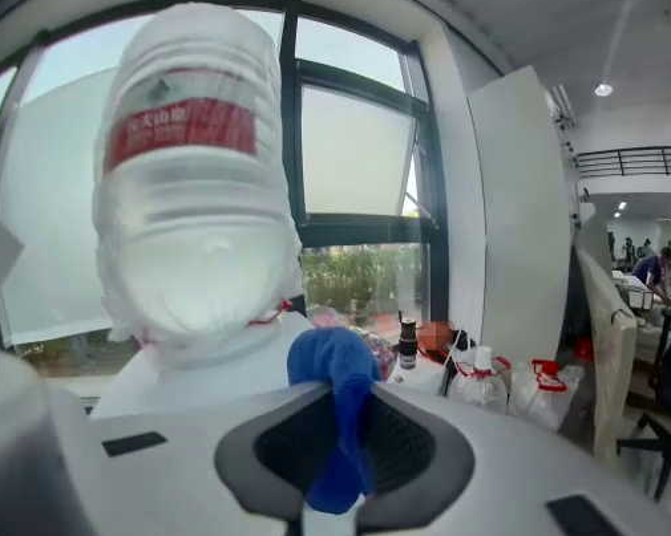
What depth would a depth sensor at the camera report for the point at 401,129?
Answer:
45.7 in
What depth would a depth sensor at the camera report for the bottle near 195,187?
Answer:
6.3 in
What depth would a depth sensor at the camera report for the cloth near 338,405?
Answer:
3.3 in
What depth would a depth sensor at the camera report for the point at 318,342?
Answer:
4.1 in
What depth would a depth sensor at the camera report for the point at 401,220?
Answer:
40.9 in
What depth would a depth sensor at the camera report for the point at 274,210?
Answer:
9.1 in
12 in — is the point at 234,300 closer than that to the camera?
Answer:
yep
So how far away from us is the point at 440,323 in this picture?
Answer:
44.4 in
